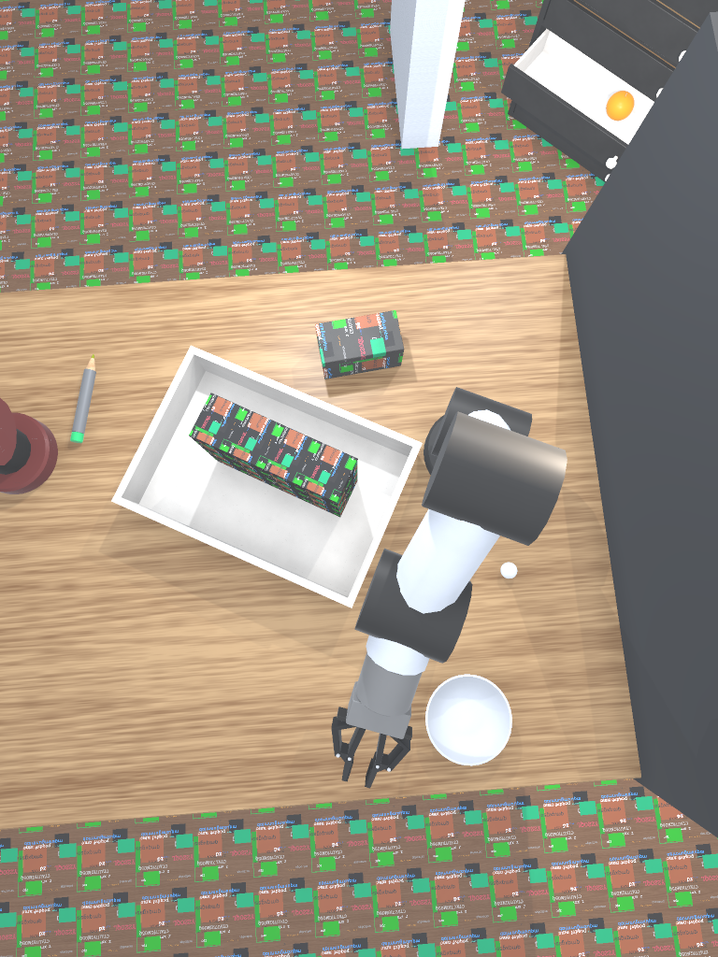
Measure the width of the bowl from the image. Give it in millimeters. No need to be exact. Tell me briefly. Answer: The bowl: about 124 mm.
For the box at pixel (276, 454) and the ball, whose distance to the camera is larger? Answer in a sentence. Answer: It's the ball.
